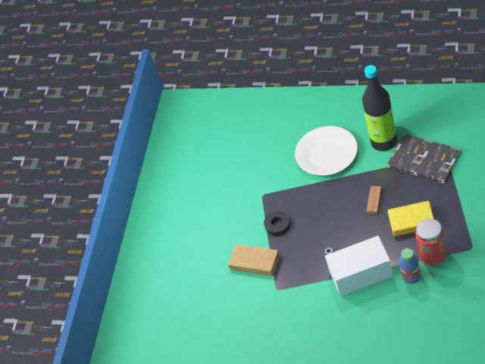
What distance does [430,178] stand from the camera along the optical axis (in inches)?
131.84

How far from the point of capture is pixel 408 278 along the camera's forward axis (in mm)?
3140

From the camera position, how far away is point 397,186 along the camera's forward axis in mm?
3360

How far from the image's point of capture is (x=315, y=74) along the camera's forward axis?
4.607m

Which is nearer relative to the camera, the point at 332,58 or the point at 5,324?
the point at 5,324

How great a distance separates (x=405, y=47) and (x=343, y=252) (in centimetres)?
162.3

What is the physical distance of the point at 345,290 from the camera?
3168mm

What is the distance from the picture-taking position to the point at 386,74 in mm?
4530

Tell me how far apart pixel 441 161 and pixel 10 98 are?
213.3cm

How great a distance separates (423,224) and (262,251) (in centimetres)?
45.3

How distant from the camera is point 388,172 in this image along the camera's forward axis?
3.397 metres

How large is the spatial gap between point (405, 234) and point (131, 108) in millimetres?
879

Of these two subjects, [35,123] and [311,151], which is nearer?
[311,151]

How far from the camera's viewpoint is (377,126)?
11.032ft

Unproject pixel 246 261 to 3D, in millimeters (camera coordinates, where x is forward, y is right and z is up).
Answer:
(3280, 11, -213)

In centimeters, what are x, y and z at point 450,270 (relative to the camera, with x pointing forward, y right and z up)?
(316.0, 54.0, -22.9)

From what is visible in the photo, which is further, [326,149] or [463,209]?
[326,149]
